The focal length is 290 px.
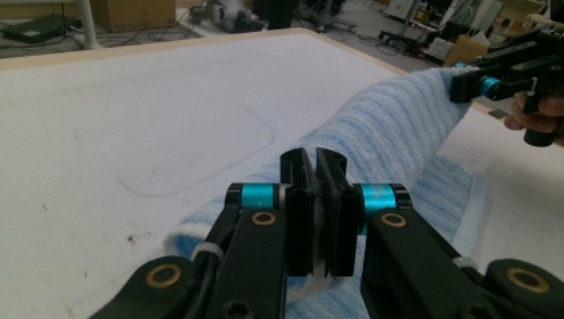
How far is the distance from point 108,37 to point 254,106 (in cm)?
209.2

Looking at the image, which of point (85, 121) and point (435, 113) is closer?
point (435, 113)

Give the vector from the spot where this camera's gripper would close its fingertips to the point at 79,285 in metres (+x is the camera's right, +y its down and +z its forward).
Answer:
(-0.112, 0.056, 0.030)

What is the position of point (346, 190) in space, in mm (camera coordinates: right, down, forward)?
(18, 9, 79)

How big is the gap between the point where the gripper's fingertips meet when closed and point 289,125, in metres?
0.19

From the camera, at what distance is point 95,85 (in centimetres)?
28.7

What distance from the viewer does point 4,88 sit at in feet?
0.83

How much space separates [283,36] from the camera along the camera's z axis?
543mm

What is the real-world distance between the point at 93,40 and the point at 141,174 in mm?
1869

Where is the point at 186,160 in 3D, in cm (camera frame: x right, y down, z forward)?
(-7.6, 0.0, 23.1)

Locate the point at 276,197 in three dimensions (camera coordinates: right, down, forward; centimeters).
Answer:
(-0.2, 1.1, 8.4)

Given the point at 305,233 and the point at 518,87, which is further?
the point at 518,87

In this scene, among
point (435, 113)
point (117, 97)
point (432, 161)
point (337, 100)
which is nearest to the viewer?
point (435, 113)

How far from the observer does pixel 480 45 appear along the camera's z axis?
2.42m

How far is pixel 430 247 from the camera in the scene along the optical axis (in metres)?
0.06

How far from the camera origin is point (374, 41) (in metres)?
3.23

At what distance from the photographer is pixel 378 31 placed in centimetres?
351.4

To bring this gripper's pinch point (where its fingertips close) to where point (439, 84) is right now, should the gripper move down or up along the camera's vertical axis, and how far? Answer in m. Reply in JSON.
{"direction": "up", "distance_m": 0.068}

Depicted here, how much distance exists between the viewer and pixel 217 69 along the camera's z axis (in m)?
0.37

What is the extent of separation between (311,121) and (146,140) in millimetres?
168

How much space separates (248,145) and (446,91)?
173mm

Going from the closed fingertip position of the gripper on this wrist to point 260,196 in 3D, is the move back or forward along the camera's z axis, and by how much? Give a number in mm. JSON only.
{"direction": "back", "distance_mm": 29}

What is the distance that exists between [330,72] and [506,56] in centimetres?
23.7

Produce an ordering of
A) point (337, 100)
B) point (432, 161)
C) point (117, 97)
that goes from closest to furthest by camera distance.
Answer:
point (117, 97)
point (432, 161)
point (337, 100)

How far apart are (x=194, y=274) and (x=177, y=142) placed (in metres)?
0.20

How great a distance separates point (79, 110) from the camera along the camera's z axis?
25.1cm

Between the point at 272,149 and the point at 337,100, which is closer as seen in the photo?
the point at 272,149
